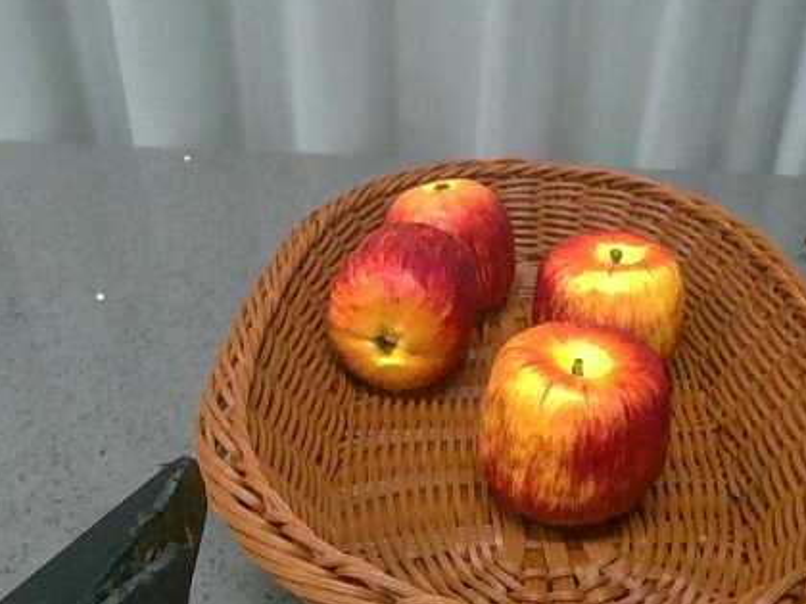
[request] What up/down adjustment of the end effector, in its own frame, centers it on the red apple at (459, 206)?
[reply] Move the gripper 7.5 cm down.
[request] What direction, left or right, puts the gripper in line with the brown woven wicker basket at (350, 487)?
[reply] Hmm, left.
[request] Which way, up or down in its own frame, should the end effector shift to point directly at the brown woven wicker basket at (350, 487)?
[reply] You'd move down.
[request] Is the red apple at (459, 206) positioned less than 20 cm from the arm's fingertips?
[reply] No
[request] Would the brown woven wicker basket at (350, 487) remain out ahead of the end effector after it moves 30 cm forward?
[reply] No
